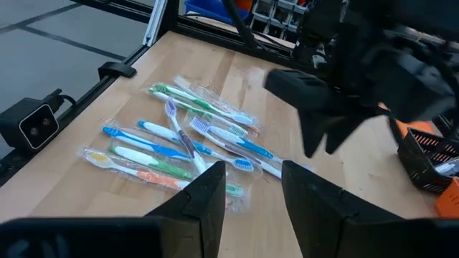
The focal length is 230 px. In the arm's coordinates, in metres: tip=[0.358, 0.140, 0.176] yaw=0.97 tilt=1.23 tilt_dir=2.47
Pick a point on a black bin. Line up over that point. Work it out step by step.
Black bin: at (414, 163)
Spot straight below the gripper: below the picture
Offset right in the picture ≈ 0.345 m
Offset up in the picture ≈ 0.190 m
Picture right, in the arm's axes = (cos(yaw), sin(yaw)) = (cos(0.97), sin(0.97)) = (0.565, 0.825)
Picture up, in the arm's axes = (-sin(yaw), cos(yaw)) = (-0.825, 0.565)
Move = offset right × picture right + offset up × picture up = 0.345 × (0.565, 0.825) + 0.190 × (-0.825, 0.565) = (0.038, 0.392) m
New position = tip + move = (0.358, 0.140) + (0.038, 0.392) = (0.396, 0.532) m
Length of the move = √(0.038² + 0.392²) = 0.394 m
Lined up before the move (within 0.02 m)? 0.394 ≥ 0.02, so no
